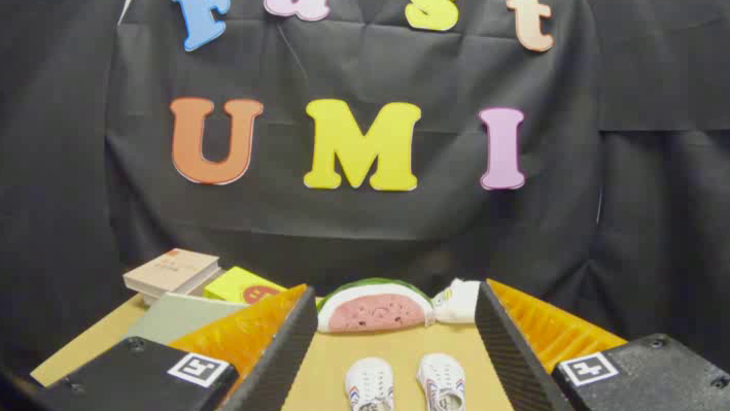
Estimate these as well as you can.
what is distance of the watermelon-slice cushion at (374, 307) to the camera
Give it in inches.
29.5 inches
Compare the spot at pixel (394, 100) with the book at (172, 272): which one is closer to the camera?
the book at (172, 272)
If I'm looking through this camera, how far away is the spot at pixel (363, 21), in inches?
35.4 inches
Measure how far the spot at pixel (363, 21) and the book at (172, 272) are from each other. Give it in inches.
39.9 inches
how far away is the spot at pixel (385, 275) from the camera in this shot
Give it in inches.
40.8 inches
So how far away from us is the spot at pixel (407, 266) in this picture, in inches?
40.9 inches
